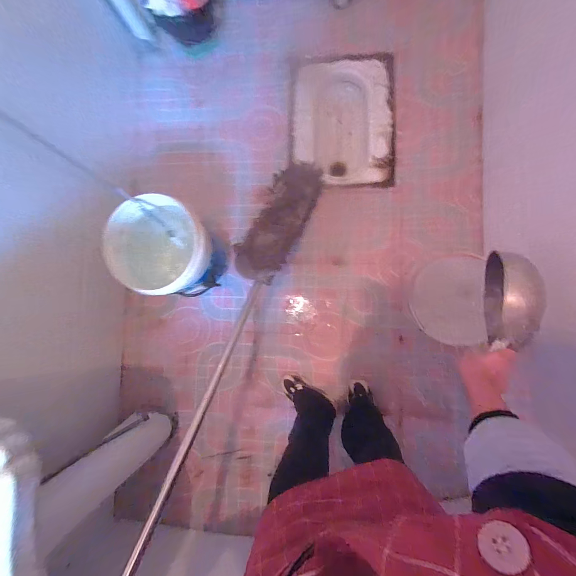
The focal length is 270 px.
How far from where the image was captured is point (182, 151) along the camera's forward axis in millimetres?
1212

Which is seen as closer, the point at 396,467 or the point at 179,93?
the point at 396,467

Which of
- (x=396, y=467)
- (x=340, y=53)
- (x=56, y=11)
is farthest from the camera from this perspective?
(x=340, y=53)

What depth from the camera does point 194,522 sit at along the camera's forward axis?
1090 mm

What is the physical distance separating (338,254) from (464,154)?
2.177ft

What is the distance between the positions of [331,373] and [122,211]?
0.951m

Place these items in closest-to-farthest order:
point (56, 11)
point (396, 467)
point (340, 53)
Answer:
point (396, 467) → point (56, 11) → point (340, 53)

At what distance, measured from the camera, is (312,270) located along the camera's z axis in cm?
113.6

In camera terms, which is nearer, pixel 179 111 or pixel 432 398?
pixel 432 398

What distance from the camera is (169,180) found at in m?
1.203

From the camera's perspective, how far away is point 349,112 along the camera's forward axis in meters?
1.211

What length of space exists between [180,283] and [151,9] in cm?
106.6

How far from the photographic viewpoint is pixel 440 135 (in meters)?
1.132

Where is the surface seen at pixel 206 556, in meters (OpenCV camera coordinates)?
(-0.324, 1.060, 1.054)

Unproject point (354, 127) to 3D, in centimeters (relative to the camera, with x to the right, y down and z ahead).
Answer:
(30.2, -73.2, 121.8)

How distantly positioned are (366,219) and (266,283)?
54.0 centimetres

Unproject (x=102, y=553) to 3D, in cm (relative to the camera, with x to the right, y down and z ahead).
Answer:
(-55.7, 79.6, 80.1)

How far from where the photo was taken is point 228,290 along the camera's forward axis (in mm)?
1164

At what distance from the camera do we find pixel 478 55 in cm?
104.2

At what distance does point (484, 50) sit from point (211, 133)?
1139 millimetres

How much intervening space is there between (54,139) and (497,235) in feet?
5.442

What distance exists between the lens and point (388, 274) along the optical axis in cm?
110.3
